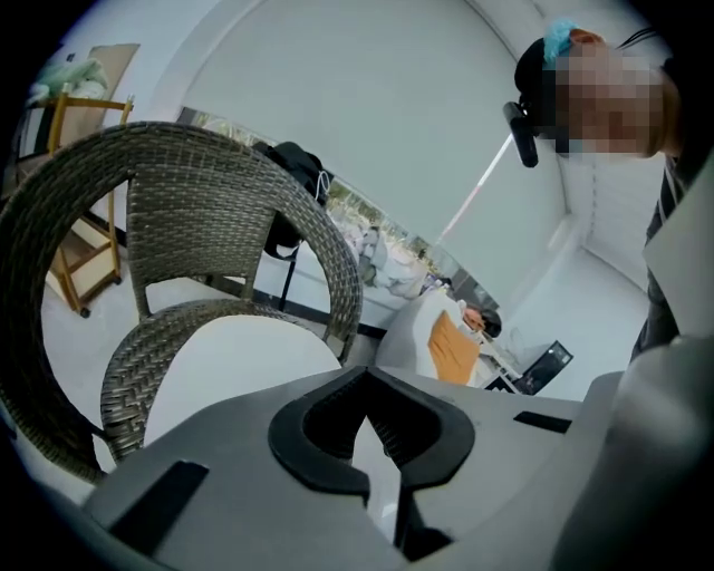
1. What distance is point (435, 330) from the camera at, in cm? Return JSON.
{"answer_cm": 89.4}
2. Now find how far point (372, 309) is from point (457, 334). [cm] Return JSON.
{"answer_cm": 56.4}
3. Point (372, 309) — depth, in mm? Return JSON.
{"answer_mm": 1030}
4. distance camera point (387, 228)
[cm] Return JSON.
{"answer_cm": 113.0}
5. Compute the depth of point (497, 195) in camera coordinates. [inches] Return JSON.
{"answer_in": 40.6}
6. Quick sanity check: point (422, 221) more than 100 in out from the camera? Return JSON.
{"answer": false}
